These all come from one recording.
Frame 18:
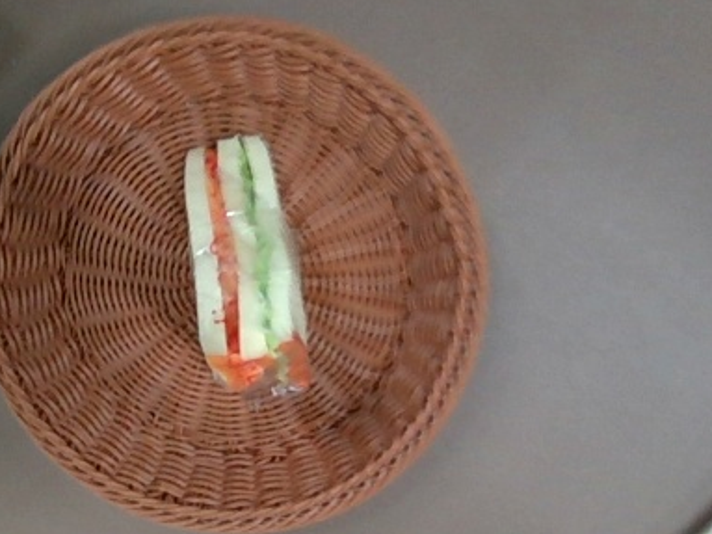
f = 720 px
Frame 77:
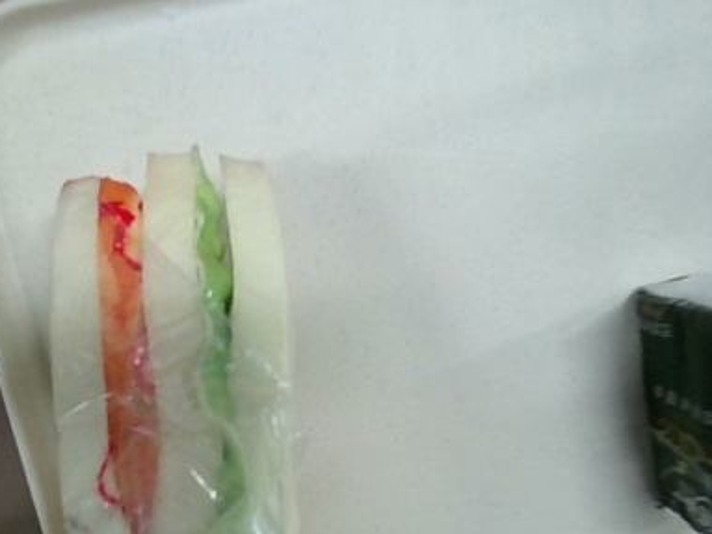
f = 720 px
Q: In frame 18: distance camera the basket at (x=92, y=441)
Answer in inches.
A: 17
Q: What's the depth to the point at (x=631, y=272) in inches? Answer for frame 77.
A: 9
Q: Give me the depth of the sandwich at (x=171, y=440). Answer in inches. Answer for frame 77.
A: 4
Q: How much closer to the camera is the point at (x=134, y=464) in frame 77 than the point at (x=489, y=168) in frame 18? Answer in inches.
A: 14
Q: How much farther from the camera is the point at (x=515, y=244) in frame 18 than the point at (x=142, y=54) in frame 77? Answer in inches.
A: 10
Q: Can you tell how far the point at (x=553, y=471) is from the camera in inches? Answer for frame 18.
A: 19
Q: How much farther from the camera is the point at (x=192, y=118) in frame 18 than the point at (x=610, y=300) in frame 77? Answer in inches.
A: 8
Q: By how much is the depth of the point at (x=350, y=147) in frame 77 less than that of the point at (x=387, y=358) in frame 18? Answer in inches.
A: 9
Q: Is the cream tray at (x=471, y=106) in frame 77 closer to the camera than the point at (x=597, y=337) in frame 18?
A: yes
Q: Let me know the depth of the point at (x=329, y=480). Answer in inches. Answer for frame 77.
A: 9
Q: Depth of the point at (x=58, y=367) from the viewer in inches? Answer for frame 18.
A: 17
